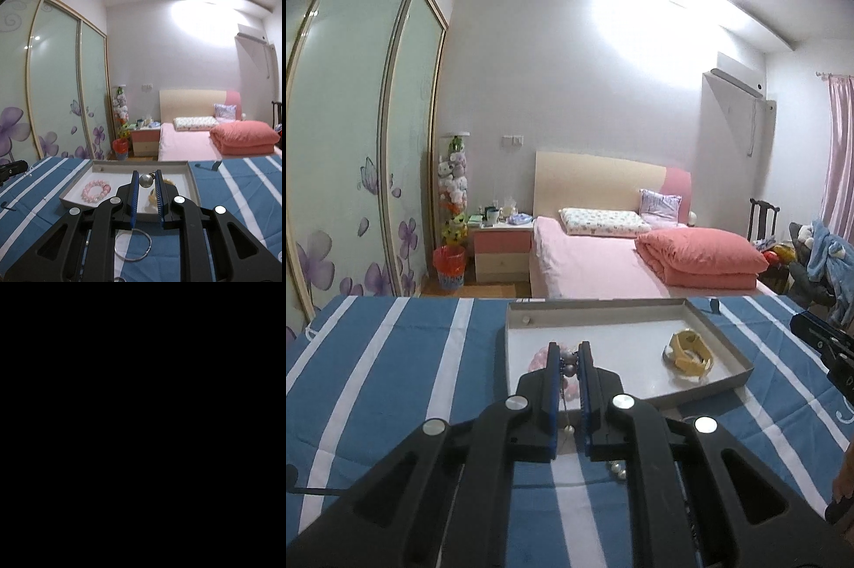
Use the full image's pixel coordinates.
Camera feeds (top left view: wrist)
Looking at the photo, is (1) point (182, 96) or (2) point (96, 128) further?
(1) point (182, 96)

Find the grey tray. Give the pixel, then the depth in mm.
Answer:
(193, 184), 307 mm

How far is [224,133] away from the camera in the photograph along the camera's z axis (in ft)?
3.396

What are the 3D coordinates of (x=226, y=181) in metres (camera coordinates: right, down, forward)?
(0.242, 0.117, 0.314)

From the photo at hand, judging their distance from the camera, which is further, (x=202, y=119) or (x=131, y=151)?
(x=131, y=151)

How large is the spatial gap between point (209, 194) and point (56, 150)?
1.306m

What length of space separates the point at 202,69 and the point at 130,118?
5.105 feet

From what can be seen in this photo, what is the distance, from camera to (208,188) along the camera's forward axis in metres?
0.306

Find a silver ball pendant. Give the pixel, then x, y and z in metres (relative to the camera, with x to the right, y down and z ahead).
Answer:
(146, 180), at (0.005, 0.036, 0.117)

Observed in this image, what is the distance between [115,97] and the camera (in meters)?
2.156

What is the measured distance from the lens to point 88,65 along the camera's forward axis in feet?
5.121

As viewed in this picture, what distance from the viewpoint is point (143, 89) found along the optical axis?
7.161ft

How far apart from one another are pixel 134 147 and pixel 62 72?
5.081 feet

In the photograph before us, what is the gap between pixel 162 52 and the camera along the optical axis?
191.4 centimetres

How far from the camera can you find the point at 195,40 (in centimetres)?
172.1

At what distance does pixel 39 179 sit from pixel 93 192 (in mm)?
279

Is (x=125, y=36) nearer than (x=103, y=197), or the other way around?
(x=103, y=197)

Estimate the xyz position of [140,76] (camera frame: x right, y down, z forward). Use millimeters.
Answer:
(-18, -1116, 2117)

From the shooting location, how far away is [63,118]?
1235mm
